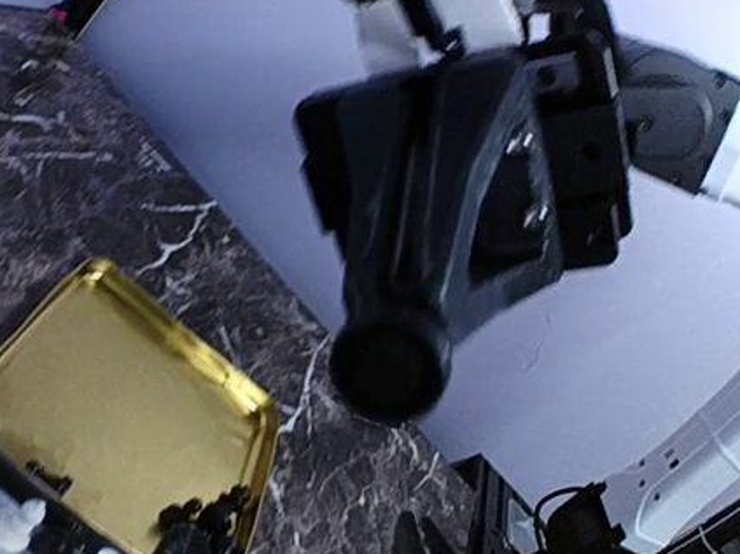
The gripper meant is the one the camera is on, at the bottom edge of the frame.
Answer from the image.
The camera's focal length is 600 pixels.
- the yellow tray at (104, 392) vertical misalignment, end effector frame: 14 centimeters down
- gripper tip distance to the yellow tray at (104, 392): 27 centimeters
